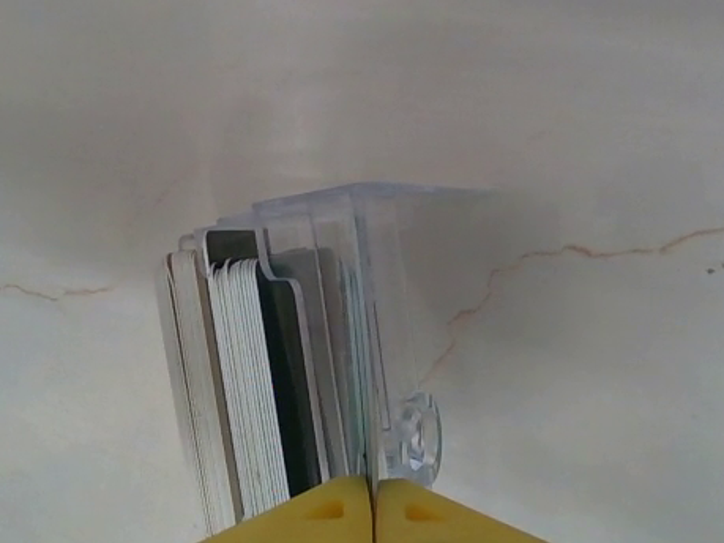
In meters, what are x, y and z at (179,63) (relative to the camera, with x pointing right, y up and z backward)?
(-0.068, 0.077, -0.234)

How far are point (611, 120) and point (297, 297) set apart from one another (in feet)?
0.34

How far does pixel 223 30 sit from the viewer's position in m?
0.23

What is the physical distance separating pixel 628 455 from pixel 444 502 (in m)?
0.13

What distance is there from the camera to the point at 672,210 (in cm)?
17.2

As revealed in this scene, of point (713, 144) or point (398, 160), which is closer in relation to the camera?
point (713, 144)

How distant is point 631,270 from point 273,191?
0.12m

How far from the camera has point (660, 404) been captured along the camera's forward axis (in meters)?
0.18

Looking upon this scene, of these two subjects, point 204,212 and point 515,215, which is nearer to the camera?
point 515,215

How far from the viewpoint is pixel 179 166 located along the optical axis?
239 millimetres

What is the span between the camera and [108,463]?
272 millimetres

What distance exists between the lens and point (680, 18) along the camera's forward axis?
6.56 inches

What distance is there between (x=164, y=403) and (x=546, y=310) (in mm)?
158

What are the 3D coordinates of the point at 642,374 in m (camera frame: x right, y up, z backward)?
(0.083, -0.030, -0.180)

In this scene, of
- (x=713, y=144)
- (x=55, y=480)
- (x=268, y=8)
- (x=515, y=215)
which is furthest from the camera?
(x=55, y=480)

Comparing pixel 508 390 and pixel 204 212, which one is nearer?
pixel 508 390

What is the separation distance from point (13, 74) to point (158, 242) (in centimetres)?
10.3

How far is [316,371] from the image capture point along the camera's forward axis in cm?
15.7

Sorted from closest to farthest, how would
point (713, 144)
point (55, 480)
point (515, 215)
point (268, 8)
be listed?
point (713, 144) < point (515, 215) < point (268, 8) < point (55, 480)

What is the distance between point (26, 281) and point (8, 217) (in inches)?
1.18

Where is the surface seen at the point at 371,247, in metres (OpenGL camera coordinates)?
(0.003, 0.008, -0.208)

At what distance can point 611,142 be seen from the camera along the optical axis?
177 millimetres

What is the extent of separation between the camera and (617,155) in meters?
0.18
